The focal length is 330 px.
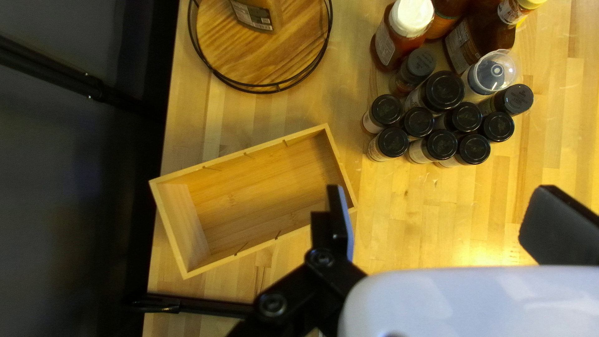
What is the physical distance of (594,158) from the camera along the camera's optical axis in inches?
22.19

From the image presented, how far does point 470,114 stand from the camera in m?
0.47

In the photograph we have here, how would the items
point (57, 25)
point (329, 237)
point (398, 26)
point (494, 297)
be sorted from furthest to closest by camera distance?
point (57, 25) > point (398, 26) > point (329, 237) > point (494, 297)

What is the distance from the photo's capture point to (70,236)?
58.1 centimetres

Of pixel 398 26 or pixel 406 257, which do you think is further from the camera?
pixel 406 257

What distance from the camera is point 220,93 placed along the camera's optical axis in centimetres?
58.9

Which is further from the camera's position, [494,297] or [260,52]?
[260,52]

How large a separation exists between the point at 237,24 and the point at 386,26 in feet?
0.84

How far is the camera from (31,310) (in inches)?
20.10

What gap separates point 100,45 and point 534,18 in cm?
80.4

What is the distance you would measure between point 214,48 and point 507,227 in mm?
593

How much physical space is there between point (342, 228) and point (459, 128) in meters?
0.42

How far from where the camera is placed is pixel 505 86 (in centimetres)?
44.8

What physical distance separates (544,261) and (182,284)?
0.56 meters

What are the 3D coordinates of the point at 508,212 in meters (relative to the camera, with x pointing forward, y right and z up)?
(0.565, 0.364, -0.064)

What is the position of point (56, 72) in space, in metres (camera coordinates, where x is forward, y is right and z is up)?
(0.533, -0.393, 0.166)

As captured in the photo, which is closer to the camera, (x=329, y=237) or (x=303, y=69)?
(x=329, y=237)

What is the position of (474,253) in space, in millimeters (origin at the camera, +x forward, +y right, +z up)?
(565, 304, -136)

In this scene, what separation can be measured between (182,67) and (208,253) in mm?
334

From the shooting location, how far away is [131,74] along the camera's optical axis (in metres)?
0.74

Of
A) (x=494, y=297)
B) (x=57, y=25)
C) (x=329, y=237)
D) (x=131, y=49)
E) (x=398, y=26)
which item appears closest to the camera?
(x=494, y=297)

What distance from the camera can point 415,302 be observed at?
0.238ft

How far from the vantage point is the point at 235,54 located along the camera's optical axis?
1.850ft
